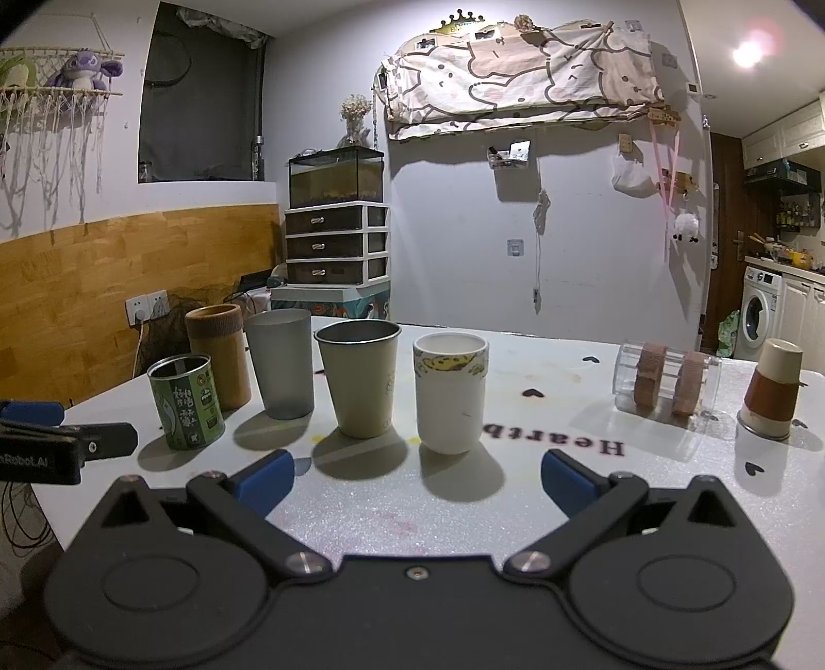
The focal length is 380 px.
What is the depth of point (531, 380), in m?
0.493
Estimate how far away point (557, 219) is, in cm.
112.1
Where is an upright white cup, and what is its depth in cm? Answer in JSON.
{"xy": [450, 392], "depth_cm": 30.7}
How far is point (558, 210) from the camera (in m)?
1.108
